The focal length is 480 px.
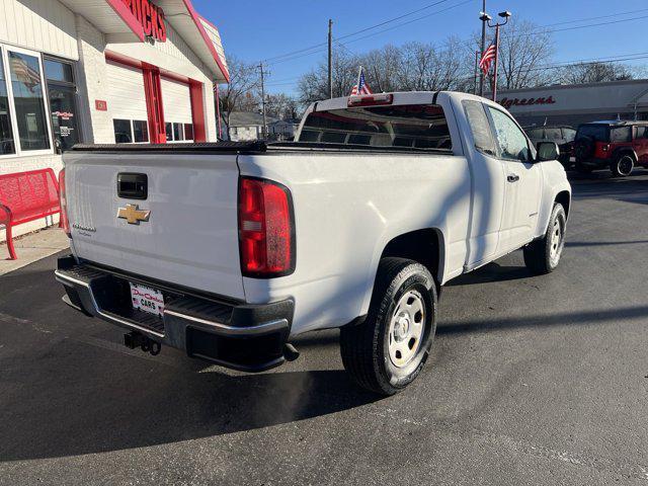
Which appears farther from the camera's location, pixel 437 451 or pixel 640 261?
pixel 640 261

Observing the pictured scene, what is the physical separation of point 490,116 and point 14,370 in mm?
4442

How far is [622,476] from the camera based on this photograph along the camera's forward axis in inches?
94.7

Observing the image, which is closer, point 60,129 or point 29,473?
point 29,473

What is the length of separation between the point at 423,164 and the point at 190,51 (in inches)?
631

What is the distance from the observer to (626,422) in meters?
2.86

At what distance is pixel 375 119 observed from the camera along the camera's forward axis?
450cm

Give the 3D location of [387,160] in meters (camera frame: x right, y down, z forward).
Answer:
(0.38, -0.49, 2.89)

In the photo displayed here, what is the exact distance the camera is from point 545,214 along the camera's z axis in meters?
5.34

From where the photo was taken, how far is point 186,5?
13820 millimetres

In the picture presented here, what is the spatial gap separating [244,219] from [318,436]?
54.0 inches

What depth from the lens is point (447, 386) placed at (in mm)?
3316

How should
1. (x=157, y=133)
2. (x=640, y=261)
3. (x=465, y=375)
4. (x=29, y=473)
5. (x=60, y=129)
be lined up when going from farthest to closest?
1. (x=157, y=133)
2. (x=60, y=129)
3. (x=640, y=261)
4. (x=465, y=375)
5. (x=29, y=473)

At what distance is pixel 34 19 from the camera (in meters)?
8.69

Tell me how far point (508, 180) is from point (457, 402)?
2.19m

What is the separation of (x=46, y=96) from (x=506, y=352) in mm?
9293

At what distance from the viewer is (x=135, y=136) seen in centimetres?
1431

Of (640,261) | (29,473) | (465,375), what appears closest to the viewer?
(29,473)

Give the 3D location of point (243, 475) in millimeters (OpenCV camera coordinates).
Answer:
(-411, 1186, 2465)

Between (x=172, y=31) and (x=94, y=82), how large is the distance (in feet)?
19.0

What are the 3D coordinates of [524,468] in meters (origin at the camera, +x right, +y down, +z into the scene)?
(1.03, 1.16, 2.48)

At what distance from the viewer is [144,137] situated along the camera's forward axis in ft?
49.2

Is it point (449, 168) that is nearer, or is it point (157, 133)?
point (449, 168)
